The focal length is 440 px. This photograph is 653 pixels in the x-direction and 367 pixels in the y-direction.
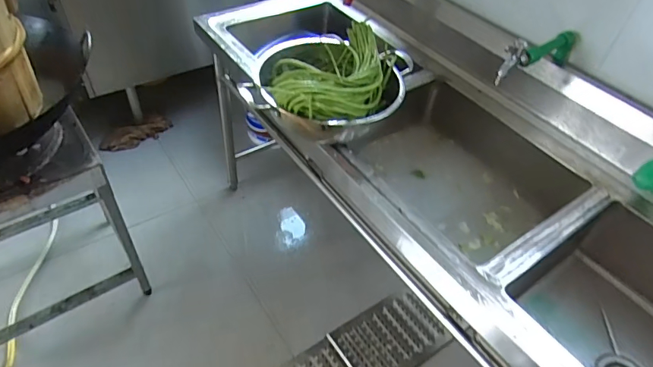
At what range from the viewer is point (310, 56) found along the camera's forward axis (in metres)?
1.006

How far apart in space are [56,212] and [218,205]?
22.11 inches

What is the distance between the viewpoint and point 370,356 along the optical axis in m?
1.399

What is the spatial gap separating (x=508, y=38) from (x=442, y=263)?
2.145 ft

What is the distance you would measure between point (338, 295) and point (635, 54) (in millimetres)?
1102

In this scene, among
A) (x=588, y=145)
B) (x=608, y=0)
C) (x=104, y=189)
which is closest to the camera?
(x=608, y=0)

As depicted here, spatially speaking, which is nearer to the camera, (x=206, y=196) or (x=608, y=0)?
(x=608, y=0)

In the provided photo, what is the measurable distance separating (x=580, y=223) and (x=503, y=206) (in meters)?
0.227

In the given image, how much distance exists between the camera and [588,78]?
38.66 inches

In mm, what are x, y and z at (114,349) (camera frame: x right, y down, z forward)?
(-648, 509, 1340)

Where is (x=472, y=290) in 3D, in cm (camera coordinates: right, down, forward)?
(24.9, 18.2, 74.8)

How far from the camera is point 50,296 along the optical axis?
1.442 metres

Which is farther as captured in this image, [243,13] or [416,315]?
[416,315]

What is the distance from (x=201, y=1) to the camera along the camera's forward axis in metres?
1.992

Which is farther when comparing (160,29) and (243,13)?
(160,29)

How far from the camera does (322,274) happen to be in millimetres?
1570

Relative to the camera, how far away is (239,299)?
4.778 ft

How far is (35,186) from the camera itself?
983mm

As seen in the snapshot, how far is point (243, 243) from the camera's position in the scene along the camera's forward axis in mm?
1766

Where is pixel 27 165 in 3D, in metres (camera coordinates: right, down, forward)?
(-0.679, -0.041, 0.997)

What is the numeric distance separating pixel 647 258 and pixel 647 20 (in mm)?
490

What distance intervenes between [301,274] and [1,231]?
0.999m

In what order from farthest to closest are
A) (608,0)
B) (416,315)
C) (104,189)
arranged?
(416,315) > (104,189) > (608,0)
